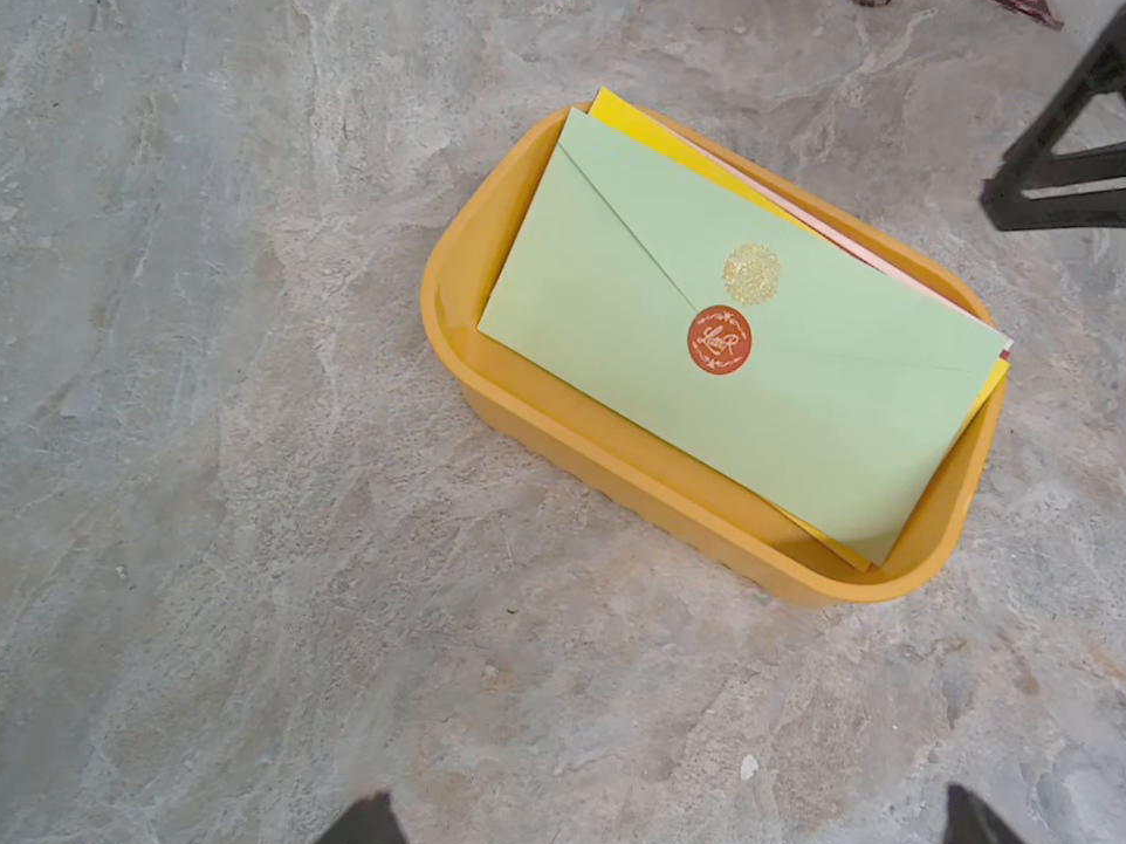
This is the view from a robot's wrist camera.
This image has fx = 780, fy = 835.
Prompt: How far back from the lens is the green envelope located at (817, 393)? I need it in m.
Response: 0.348 metres

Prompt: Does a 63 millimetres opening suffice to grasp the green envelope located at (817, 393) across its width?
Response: no

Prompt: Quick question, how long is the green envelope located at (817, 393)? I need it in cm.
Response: 21.1 centimetres

